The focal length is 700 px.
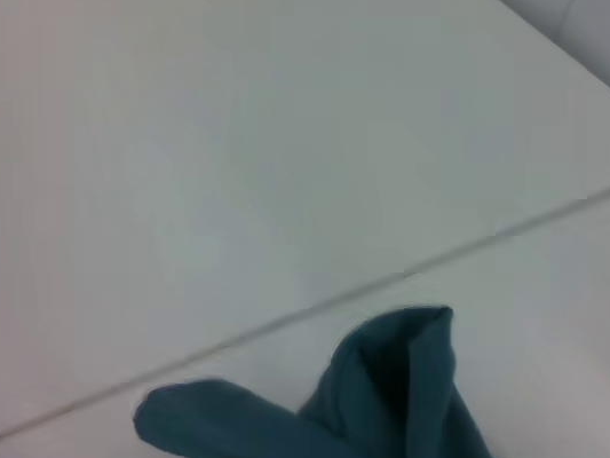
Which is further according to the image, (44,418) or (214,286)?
(214,286)

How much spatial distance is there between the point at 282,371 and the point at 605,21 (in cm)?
52.6

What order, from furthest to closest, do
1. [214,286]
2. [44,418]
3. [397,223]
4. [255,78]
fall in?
1. [255,78]
2. [397,223]
3. [214,286]
4. [44,418]

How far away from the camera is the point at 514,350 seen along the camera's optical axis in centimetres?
46.7

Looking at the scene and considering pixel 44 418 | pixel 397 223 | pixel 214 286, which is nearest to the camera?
pixel 44 418

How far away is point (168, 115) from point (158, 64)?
0.068 meters

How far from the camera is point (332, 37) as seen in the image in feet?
2.255

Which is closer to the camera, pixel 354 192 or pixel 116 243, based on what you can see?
pixel 116 243

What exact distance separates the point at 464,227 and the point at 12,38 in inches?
16.00

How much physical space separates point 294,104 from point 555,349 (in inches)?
11.32

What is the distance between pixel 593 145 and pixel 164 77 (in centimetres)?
38.9

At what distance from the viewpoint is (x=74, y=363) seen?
0.400 m

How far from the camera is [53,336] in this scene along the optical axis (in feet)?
1.341

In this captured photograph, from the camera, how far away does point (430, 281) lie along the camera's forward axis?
0.495 meters

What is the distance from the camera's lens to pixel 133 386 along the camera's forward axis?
15.64 inches

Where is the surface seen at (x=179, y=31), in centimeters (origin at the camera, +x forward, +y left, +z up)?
(64.3, 11.6, 18.3)

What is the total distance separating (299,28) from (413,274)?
0.310m

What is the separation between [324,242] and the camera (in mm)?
501

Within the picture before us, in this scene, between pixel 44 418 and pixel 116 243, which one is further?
pixel 116 243

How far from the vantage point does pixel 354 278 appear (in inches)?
19.01

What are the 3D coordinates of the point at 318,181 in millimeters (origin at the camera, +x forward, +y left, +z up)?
(543, -11, 37)

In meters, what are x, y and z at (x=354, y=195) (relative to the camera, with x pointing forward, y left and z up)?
(0.539, -0.038, 0.026)

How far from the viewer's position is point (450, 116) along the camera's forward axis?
634 mm
